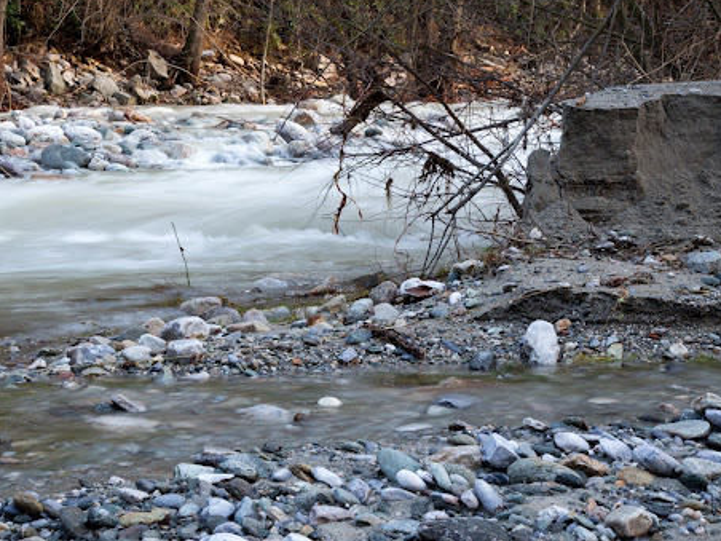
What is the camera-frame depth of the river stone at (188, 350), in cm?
395.3
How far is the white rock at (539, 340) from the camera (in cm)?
369.1
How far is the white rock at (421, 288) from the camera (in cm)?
465.6
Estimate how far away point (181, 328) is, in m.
4.375
